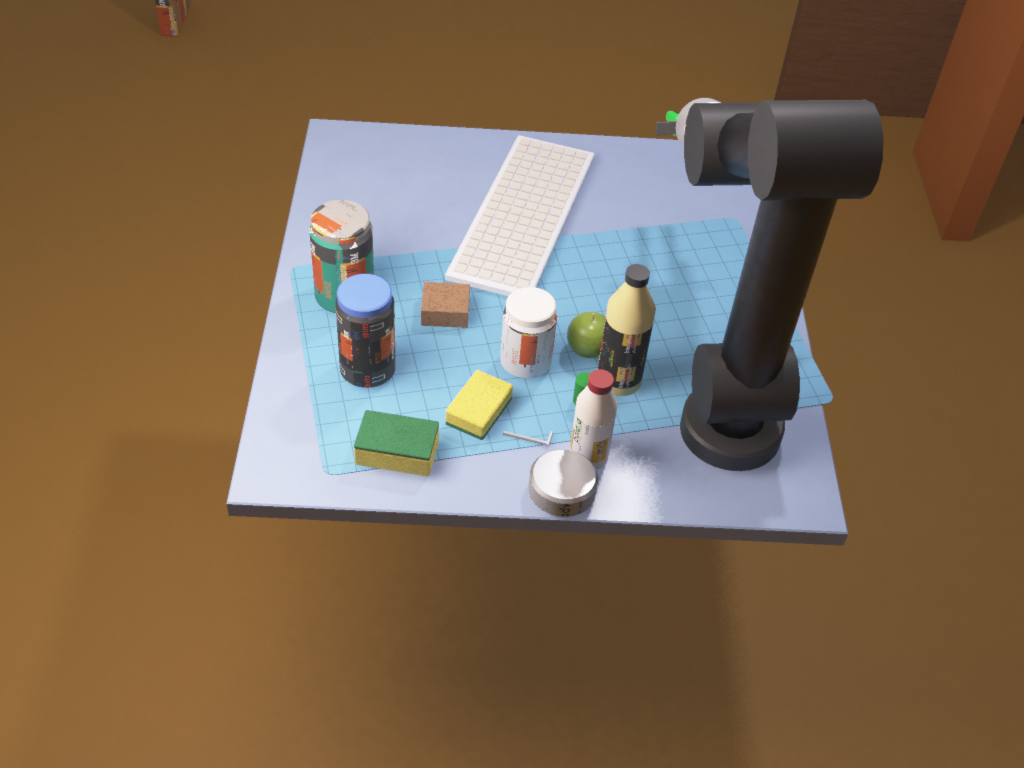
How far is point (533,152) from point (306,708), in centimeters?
Approx. 102 centimetres.
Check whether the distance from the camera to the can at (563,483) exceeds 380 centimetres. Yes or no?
No.
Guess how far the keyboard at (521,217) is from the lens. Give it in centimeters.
Approx. 188 centimetres.
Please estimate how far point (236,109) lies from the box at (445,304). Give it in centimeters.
Approx. 181 centimetres.
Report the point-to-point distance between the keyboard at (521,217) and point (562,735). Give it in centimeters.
Approx. 90 centimetres.
